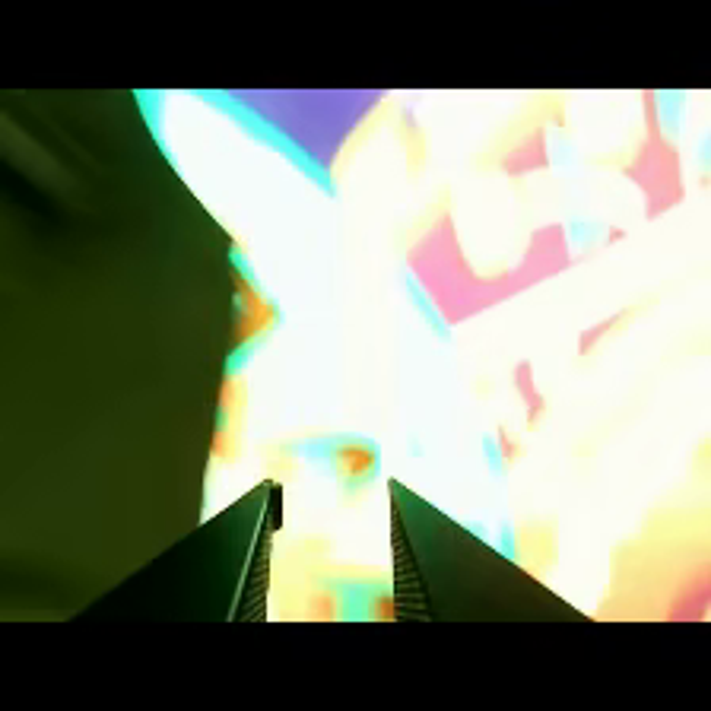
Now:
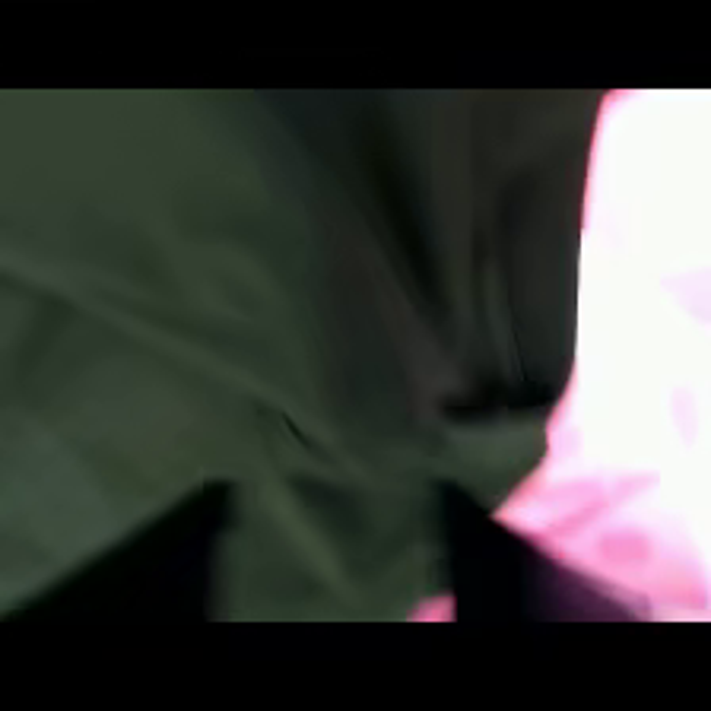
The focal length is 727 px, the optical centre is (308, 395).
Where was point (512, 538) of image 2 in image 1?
on the gripper
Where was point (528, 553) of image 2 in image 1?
on the gripper
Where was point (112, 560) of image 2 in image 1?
on the gripper
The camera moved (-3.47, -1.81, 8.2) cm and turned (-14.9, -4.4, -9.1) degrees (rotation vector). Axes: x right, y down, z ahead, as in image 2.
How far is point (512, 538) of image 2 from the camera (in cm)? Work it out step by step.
Same point in image 1: it moves with the camera, so can't triangulate
Depth by eye ≈ 13.3 cm
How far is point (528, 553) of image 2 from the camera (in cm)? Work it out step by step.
Same point in image 1: it moves with the camera, so can't triangulate
Depth by eye ≈ 12.6 cm
